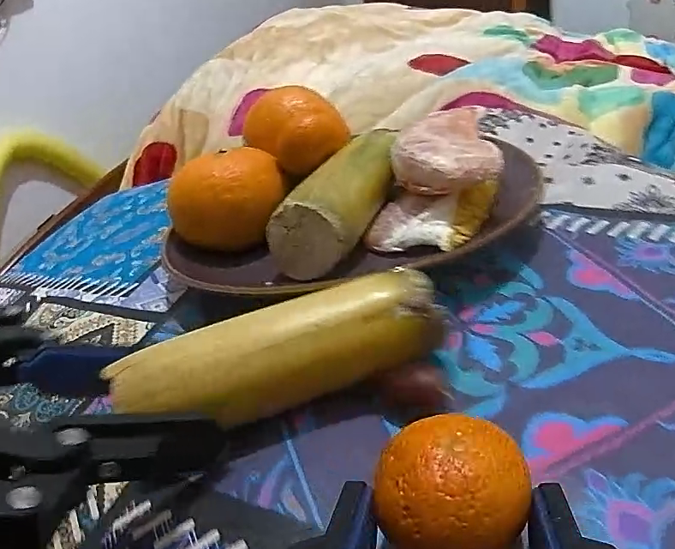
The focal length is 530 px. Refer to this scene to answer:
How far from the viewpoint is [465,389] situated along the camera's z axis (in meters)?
0.166

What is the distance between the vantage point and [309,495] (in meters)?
0.143

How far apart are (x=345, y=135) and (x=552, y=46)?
2.365 feet

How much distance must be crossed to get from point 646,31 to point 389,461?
1.718 m

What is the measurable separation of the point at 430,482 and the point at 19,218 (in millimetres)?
1438

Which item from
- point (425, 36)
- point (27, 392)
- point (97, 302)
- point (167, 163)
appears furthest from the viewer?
point (425, 36)

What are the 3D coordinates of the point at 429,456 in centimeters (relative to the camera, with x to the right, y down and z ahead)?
(1.9, 3.8, 10.4)

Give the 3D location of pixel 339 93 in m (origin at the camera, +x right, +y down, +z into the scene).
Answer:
(-0.005, -0.215, 0.606)

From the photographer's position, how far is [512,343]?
178mm

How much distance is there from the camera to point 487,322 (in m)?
0.191

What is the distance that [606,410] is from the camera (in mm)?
143

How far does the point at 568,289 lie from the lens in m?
0.197

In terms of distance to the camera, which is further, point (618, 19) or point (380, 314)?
point (618, 19)

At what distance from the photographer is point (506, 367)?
0.555ft

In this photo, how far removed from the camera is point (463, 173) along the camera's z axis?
0.698 feet

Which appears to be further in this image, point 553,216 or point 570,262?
point 553,216

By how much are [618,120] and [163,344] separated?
1.535ft

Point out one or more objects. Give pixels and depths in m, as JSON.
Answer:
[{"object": "orange", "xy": [453, 488], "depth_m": 0.098}]
